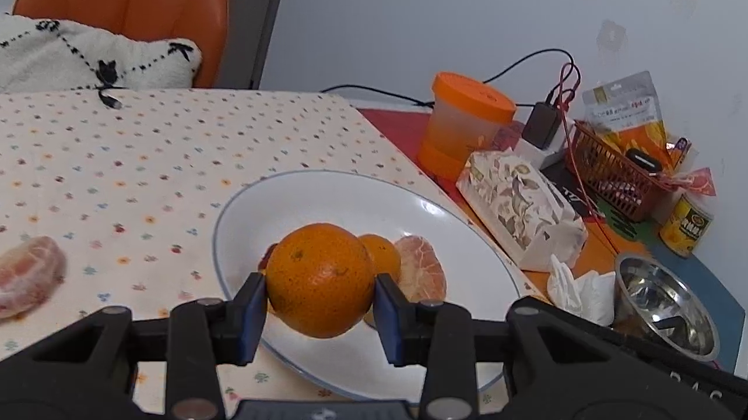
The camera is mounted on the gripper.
Question: Tell me: the small fruit at x=318, y=274 or the peeled pomelo segment at x=20, y=279, which is nearer the camera? Format: JSON
Answer: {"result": "small fruit"}

Question: is the small fruit at x=318, y=274 thinner than 1in across
Format: JSON
Answer: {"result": false}

